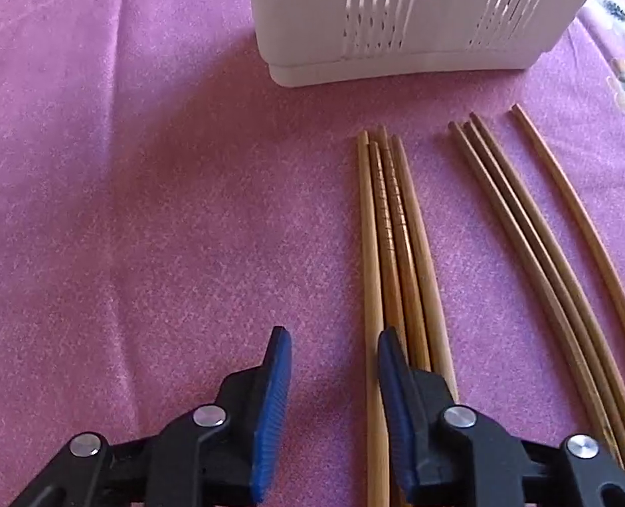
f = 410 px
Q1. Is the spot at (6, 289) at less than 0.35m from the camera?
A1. Yes.

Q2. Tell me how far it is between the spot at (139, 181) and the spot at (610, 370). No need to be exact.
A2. It comes to 0.21m.

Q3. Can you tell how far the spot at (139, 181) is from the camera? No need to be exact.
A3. Looks like 0.15m.

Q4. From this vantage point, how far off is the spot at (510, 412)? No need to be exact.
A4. Roughly 0.13m from the viewpoint.

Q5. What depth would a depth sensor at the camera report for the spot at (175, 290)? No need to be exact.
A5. It's roughly 0.14m from the lens.

